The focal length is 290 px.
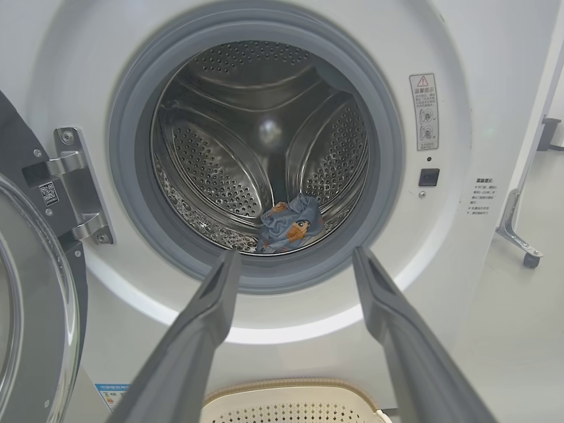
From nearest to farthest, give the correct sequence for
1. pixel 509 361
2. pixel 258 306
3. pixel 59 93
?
pixel 59 93 < pixel 258 306 < pixel 509 361

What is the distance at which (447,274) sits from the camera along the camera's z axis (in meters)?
0.372

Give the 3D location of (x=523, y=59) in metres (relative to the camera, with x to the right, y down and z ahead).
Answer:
(0.242, -0.153, 0.276)

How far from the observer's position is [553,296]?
933 millimetres

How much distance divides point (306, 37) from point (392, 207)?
21.5 cm

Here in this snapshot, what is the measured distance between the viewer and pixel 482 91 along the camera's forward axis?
29.1cm

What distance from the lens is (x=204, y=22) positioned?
273mm

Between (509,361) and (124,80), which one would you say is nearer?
(124,80)

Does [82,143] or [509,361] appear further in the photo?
[509,361]

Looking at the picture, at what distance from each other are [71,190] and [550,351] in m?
1.123

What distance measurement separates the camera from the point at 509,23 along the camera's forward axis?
265 millimetres

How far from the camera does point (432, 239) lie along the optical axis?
37.0 centimetres

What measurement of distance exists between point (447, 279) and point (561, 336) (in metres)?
0.771

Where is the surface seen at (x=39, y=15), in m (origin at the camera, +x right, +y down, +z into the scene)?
(-0.211, -0.171, 0.251)

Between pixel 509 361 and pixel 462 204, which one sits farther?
pixel 509 361

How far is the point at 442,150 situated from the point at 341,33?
168 millimetres

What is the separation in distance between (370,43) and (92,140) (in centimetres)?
30.4

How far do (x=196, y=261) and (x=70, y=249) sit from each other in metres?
0.140

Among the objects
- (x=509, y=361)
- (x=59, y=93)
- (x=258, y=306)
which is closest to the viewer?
(x=59, y=93)

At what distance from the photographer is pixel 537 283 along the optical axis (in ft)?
3.273

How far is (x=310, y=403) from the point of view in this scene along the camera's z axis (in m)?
0.458

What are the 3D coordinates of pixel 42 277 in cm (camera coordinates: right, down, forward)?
(-20.7, 5.7, 24.7)

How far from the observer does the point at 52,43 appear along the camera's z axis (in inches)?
10.38
